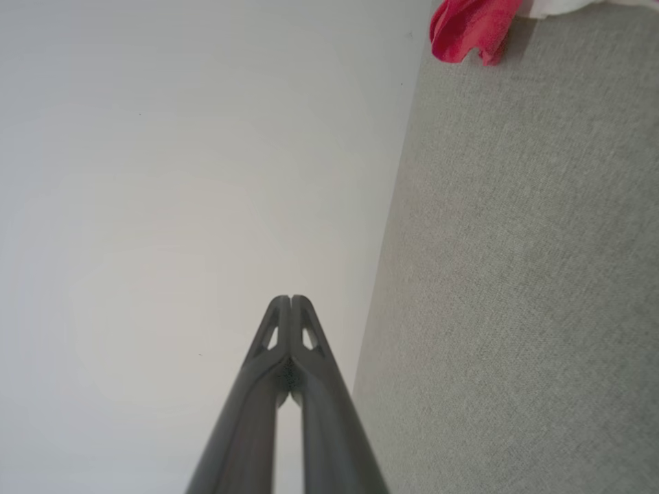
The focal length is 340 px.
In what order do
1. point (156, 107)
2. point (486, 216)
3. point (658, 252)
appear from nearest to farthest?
point (658, 252)
point (486, 216)
point (156, 107)

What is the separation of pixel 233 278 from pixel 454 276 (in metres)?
0.491

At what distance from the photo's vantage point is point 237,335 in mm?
675

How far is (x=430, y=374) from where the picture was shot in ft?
0.866

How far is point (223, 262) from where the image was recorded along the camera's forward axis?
629 millimetres

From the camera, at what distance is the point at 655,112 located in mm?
127

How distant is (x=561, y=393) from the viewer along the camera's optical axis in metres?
0.156

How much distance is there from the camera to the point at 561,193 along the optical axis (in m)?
0.162

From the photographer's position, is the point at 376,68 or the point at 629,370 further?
the point at 376,68

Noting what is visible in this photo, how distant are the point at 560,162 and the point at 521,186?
24mm

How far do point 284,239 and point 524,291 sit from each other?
0.497 m

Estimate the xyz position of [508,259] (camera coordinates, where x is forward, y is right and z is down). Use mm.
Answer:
(192, 94, 7)

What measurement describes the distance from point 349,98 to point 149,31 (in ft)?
1.026

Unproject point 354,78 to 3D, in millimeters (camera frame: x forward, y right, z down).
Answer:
(555, 36, -263)

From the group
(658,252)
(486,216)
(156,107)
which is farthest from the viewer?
(156,107)

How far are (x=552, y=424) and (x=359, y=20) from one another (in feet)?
1.828

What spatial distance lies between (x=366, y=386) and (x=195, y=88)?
506 millimetres

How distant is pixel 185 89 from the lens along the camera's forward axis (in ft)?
1.702

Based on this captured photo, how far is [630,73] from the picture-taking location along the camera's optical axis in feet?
0.441

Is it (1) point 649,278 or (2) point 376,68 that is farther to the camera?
(2) point 376,68

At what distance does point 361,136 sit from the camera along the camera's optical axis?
593mm

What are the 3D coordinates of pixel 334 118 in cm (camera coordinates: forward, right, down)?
(57.4, 0.5, -21.0)

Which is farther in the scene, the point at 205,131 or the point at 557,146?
the point at 205,131
